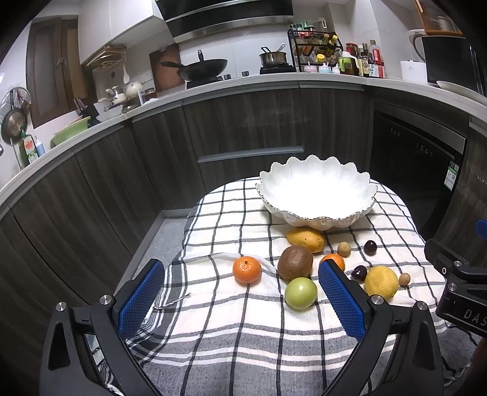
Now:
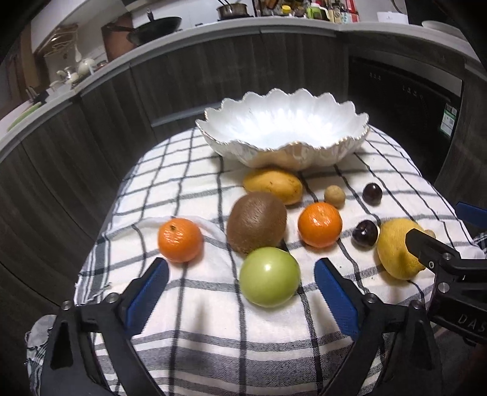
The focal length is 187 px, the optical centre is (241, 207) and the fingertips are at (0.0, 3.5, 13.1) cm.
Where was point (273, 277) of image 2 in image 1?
[303, 293]
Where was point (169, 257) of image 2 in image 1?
[240, 279]
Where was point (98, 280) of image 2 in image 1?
[176, 291]
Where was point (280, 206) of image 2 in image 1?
[309, 255]
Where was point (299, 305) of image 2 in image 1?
[315, 311]
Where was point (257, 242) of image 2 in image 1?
[296, 274]
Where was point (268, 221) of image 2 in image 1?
[302, 263]
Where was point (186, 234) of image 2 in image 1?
[254, 266]
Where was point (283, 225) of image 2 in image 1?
[310, 266]
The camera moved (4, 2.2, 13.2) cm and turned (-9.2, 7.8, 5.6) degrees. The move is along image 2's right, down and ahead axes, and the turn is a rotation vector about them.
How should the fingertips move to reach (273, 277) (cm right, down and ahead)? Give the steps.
Same point in image 1: (303, 293)
Lens distortion: too large to triangulate
Estimated depth: about 12.2 cm
Right of the camera: about 2.2 cm
Down from the camera: about 4.8 cm
From the fingertips = (right, down, depth) - fingertips = (2.2, 4.8, 12.2) - (0.0, 3.5, 13.1) = (2.2, 1.3, -0.9) cm
Between the fingers? maybe
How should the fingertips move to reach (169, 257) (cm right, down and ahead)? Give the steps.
Same point in image 1: (240, 279)
Lens distortion: too large to triangulate
Estimated depth: about 17.2 cm
Right of the camera: about -7.2 cm
Down from the camera: about 5.0 cm
From the fingertips = (right, down, depth) - fingertips = (-7.2, 5.0, 17.2) - (0.0, 3.5, 13.1) = (-7.2, 1.5, 4.1) cm
Between the fingers? no
